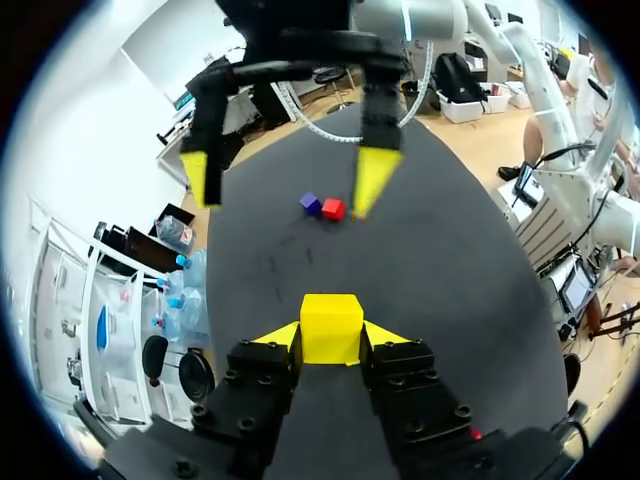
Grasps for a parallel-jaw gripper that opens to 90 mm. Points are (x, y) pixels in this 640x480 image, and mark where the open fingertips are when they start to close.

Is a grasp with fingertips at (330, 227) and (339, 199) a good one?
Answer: Yes

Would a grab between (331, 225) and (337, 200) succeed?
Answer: Yes

